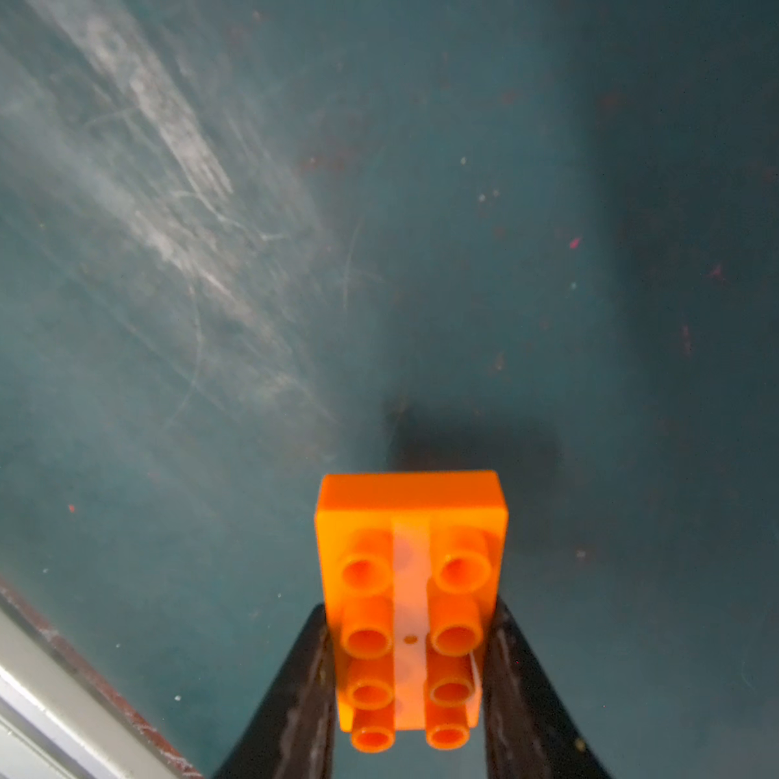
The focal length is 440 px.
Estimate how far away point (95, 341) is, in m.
0.096
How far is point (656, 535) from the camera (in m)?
0.114
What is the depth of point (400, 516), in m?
0.074
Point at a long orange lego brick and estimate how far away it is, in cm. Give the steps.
Pixel: (408, 531)
Opposite edges: (327, 614), (494, 609)
Size in the image = sqrt((494 - 327)^2 + (614 - 609)^2) = 167 px
Physical size: about 3.0 cm
Depth = focal length * physical size / size in the image = 440 * 3.0 / 167 = 7.9 cm
